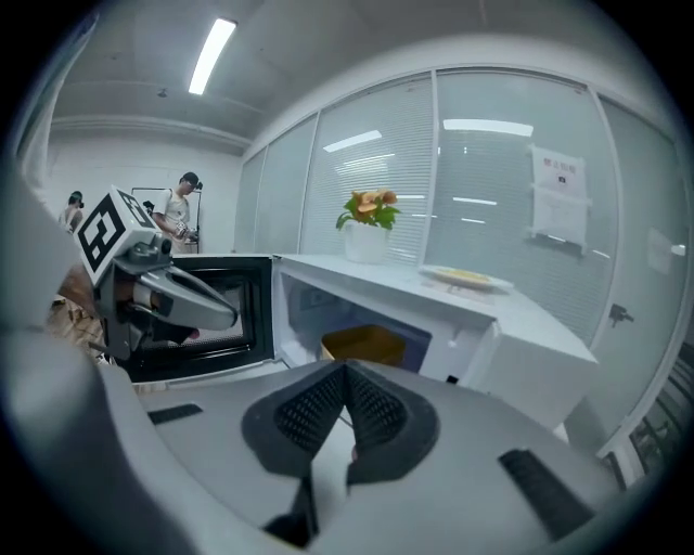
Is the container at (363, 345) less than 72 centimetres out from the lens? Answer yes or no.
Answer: yes
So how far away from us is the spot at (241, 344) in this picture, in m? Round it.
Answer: 0.30
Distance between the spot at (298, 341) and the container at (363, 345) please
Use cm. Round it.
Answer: 16
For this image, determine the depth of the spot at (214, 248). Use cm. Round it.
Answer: 246
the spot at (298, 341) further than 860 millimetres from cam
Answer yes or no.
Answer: no
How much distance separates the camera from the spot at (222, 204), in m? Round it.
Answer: 2.40
